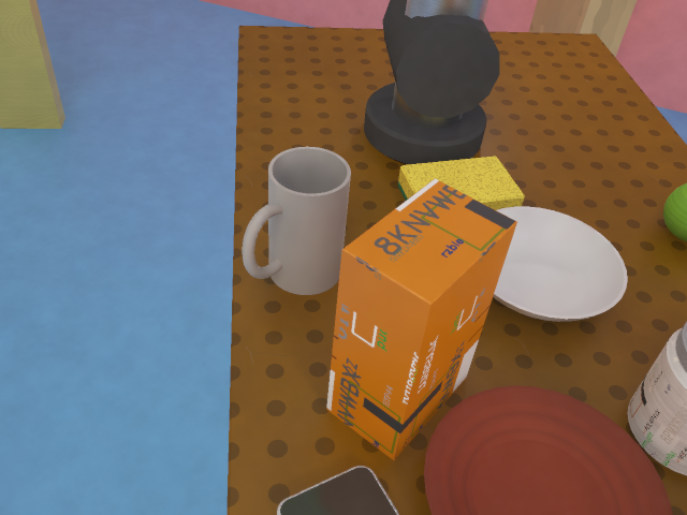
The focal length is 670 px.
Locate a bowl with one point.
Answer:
(558, 267)

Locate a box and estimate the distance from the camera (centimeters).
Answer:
(412, 311), 37.6 centimeters

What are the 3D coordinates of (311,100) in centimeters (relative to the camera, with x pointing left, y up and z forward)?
(3.9, 19.3, 82.4)

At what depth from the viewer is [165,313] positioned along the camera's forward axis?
1734 mm

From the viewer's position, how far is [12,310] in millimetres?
1705

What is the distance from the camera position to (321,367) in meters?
0.531

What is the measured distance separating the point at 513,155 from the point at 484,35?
16.8 centimetres

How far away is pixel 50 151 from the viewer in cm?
219.9

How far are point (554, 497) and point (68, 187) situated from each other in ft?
6.346

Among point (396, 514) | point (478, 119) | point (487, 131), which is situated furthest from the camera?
point (487, 131)

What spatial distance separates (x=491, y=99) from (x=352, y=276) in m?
0.540

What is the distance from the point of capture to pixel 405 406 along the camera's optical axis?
0.430 m

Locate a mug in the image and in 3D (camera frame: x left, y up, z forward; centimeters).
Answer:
(302, 221), at (3.3, 2.8, 52.9)

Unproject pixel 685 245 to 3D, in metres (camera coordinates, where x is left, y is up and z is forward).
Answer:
(-0.343, 0.012, 0.674)

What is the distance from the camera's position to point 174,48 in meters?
2.767

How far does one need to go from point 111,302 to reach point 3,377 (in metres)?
0.310

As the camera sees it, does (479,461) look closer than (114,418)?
Yes

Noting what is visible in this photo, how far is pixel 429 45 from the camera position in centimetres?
64.6

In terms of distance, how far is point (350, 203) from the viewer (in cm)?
68.4

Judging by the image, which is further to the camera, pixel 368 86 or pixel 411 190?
pixel 368 86
